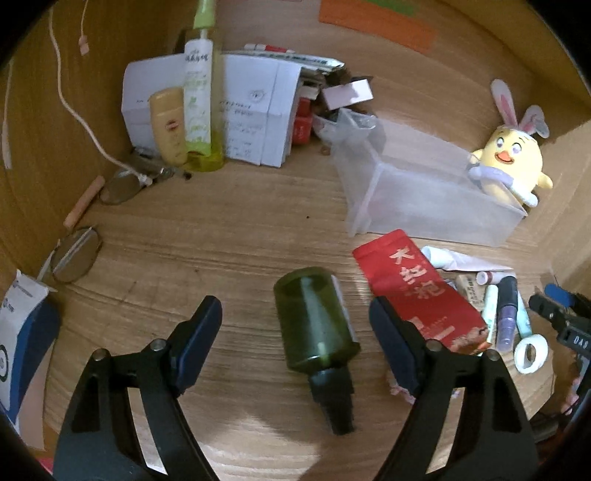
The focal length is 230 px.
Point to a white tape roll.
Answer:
(530, 351)

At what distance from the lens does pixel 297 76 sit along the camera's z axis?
0.192 meters

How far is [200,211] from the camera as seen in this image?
0.208m

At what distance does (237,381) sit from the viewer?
11.4 cm

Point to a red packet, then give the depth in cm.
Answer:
(417, 292), 14.8 cm

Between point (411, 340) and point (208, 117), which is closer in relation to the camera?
point (411, 340)

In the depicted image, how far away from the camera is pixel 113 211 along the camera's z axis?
191 millimetres

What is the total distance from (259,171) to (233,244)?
0.394ft

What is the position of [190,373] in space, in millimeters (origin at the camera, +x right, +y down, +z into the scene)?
(-37, 47, 63)

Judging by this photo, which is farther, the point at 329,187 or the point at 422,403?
the point at 329,187

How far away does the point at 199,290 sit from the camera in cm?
15.2

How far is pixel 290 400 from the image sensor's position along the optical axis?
0.109 meters

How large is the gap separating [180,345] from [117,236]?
172 millimetres

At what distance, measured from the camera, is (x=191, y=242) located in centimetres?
18.1

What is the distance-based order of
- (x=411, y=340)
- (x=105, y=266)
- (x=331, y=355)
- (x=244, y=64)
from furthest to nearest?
(x=244, y=64) → (x=105, y=266) → (x=331, y=355) → (x=411, y=340)

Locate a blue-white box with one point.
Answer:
[22, 333]

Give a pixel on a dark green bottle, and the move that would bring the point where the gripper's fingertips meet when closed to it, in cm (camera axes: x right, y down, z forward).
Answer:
[316, 326], offset (1.0, 0.6, -3.0)

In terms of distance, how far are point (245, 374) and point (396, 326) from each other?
93 mm

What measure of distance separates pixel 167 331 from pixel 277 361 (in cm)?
7.7

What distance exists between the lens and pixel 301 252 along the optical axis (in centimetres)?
19.0

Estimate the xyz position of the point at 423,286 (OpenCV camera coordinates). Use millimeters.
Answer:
(97, 36, 150)
